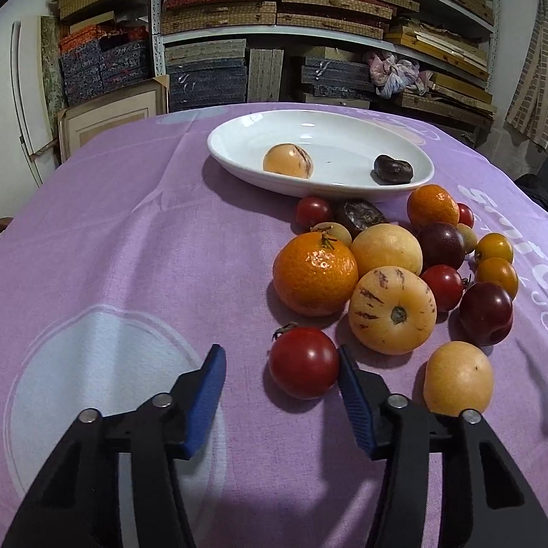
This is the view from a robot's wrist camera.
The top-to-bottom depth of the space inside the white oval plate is 2.9 centimeters.
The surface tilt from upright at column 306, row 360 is 67°.
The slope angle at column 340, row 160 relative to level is 1°.
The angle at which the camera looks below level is 48°.
